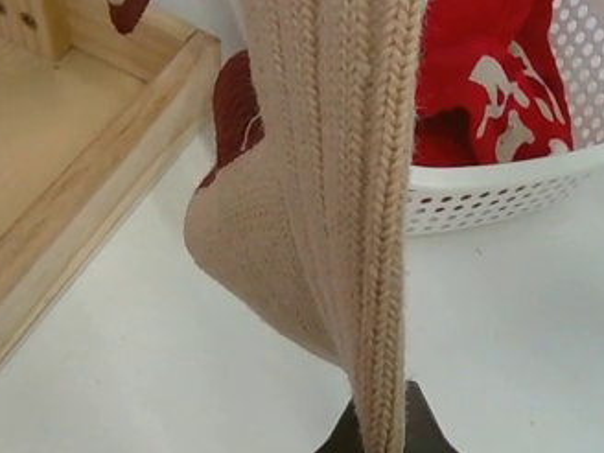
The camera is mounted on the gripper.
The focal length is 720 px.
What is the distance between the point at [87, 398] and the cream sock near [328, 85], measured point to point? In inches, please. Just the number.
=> 11.9
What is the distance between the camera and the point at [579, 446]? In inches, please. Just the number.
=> 14.3
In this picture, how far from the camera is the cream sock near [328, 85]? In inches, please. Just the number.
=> 3.5
